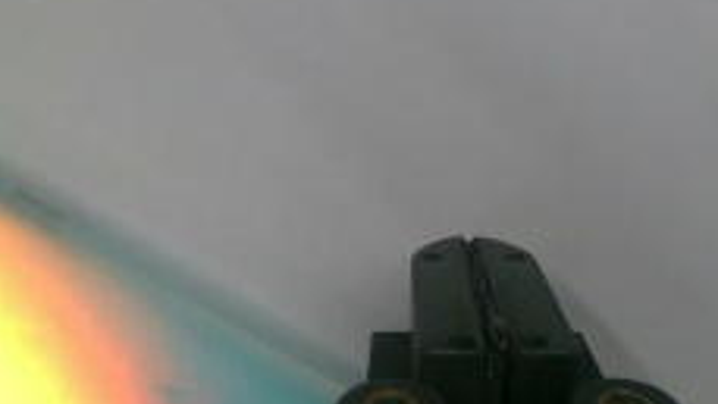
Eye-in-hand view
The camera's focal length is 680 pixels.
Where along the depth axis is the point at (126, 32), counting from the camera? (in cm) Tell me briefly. Roughly 13.7cm from the viewpoint.
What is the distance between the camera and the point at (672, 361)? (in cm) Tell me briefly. Maybe 10.8cm.
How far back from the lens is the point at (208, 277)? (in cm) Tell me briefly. 11.8cm, roughly.
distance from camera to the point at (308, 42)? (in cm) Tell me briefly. It's roughly 13.4cm from the lens.
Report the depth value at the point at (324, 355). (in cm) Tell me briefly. Estimated at 11.2cm.
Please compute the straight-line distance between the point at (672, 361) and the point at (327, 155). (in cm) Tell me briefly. Close to 7.0cm.
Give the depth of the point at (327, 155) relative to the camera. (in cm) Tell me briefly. The camera is 12.5cm from the point at (327, 155).
